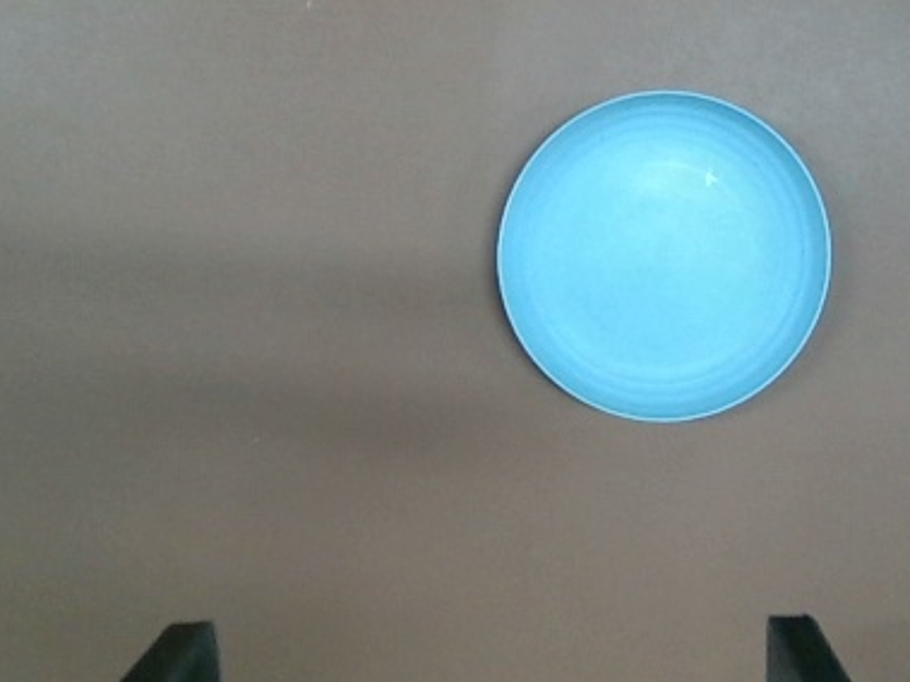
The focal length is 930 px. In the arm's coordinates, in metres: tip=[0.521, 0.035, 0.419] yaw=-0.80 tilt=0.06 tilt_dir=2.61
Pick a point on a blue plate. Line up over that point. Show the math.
Blue plate: pixel (663, 255)
Where the gripper would land: (572, 298)
Offset right in the picture ≈ 0.058 m
Offset up in the picture ≈ 0.026 m
Picture right, in the arm's axes = (cos(yaw), sin(yaw)) = (cos(-0.80), sin(-0.80)) = (0.697, -0.717)
Picture up, in the arm's axes = (-sin(yaw), cos(yaw)) = (0.717, 0.697)
Move = offset right × picture right + offset up × picture up = 0.058 × (0.697, -0.717) + 0.026 × (0.717, 0.697) = (0.059, -0.023) m
New position = tip + move = (0.521, 0.035) + (0.059, -0.023) = (0.580, 0.012) m
Length of the move = √(0.059² + (-0.023)²) = 0.063 m
Lined up before the move (within 0.02 m)? 0.063 ≥ 0.02, so no
